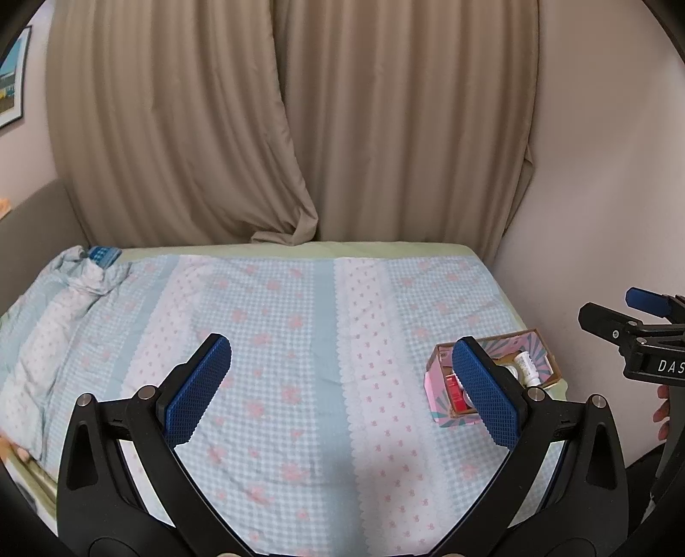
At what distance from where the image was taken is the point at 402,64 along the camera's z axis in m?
0.597

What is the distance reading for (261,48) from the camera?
20.16 inches

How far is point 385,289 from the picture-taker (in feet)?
2.765

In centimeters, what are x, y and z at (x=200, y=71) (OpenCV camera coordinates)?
(-42.9, -59.2, 54.8)

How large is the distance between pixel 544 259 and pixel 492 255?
1.072ft

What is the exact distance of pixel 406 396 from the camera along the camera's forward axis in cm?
53.6

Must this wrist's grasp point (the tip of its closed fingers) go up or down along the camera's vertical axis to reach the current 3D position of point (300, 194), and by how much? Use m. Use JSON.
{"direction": "up", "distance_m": 0.266}

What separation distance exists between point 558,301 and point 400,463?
0.762 metres

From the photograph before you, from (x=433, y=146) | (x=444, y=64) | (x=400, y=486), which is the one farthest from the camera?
(x=433, y=146)

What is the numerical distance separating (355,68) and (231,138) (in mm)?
436

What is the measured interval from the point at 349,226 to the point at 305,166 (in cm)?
28.9

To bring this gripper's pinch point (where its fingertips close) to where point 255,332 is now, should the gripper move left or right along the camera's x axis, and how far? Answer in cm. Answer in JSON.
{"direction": "left", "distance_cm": 23.7}

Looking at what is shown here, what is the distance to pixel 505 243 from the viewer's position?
104.4 centimetres

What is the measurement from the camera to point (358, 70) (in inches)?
24.57

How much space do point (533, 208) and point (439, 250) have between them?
45.4 centimetres

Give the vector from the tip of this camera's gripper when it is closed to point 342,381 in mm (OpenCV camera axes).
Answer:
(1, 233, 447)

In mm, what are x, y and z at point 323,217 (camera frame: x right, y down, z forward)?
(-67, -181, 965)

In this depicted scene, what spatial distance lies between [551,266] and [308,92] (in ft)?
3.366

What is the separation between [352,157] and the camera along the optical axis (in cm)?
82.8

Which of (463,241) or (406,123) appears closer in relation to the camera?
(406,123)

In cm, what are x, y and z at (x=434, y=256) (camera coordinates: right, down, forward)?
(37.1, -4.0, 101.5)

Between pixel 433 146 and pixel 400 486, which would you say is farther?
pixel 433 146

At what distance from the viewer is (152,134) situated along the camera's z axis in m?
0.639

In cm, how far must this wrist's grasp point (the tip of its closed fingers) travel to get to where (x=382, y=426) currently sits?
46.9

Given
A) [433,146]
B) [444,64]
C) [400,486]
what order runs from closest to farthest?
[400,486] < [444,64] < [433,146]

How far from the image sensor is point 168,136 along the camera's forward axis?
0.674m

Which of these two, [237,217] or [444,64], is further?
[237,217]
